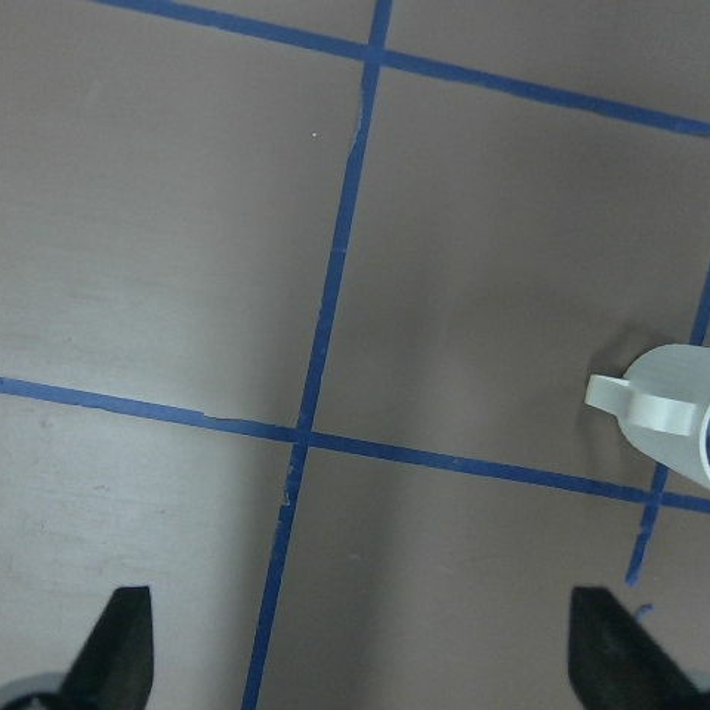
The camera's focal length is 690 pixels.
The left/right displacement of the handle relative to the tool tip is 171 millimetres right.
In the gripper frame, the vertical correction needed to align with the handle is 5 millimetres up.
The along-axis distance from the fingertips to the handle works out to 214 millimetres.
